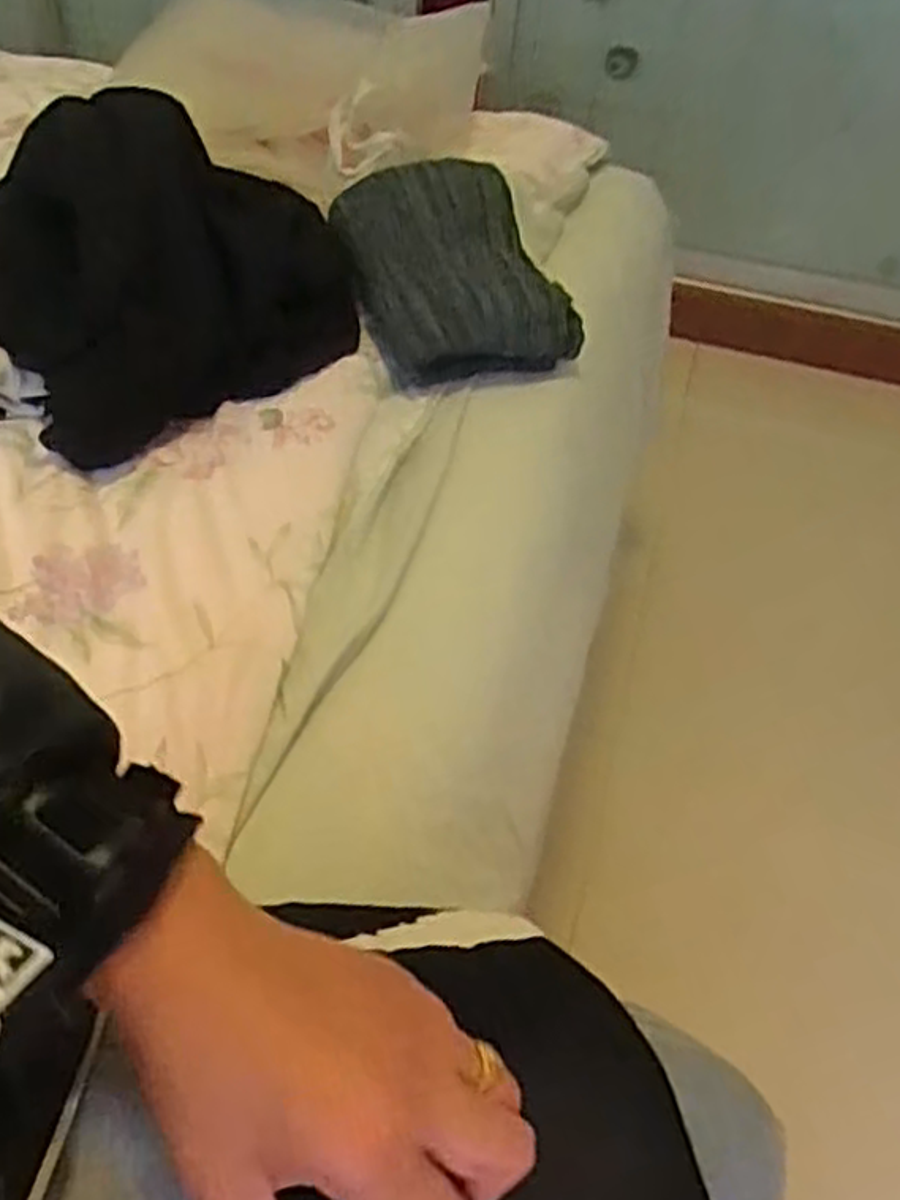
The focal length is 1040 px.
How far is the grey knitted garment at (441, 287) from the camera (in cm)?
87.5
